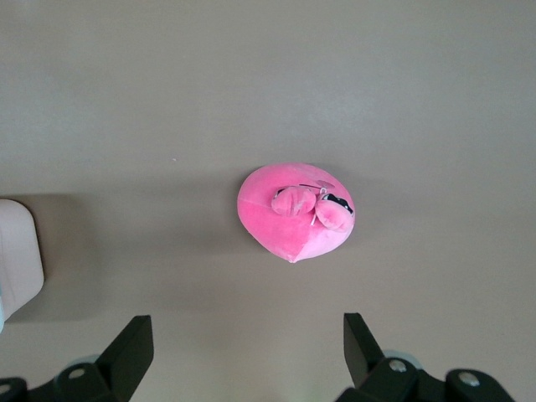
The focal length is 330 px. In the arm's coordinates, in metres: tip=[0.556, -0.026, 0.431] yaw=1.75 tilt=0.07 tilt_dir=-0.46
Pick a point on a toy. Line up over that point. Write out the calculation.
Toy: pixel (296, 208)
Where the gripper would land: (268, 208)
Offset right in the picture ≈ 0.036 m
Offset up in the picture ≈ 0.010 m
Picture right, in the arm's axes = (cos(yaw), sin(yaw)) = (cos(1.75), sin(1.75)) = (-0.178, 0.984)
Picture up, in the arm's axes = (-sin(yaw), cos(yaw)) = (-0.984, -0.178)
Move = offset right × picture right + offset up × picture up = 0.036 × (-0.178, 0.984) + 0.010 × (-0.984, -0.178) = (-0.016, 0.034) m
Goal = tip + move = (0.556, -0.026) + (-0.016, 0.034) = (0.540, 0.008) m
Length of the move = √((-0.016)² + 0.034²) = 0.038 m
Already lined up (within 0.02 m)? 0.038 ≥ 0.02, so no
